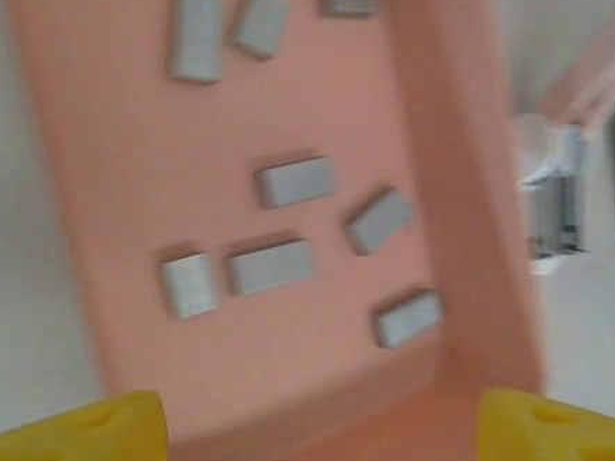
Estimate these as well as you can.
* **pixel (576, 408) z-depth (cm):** 8.1
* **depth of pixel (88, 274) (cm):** 15.2
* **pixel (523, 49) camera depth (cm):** 23.1
